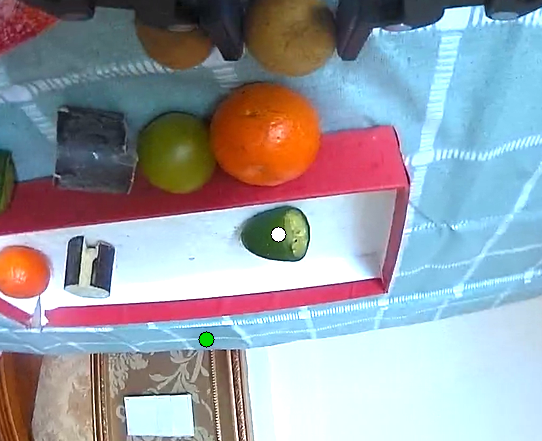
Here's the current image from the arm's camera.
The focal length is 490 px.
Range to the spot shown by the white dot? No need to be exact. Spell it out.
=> Two hundred seventy-four millimetres.
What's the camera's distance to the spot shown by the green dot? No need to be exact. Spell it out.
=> Six hundred forty-eight millimetres.
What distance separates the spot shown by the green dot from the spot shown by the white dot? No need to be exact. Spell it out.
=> Four hundred fourteen millimetres.
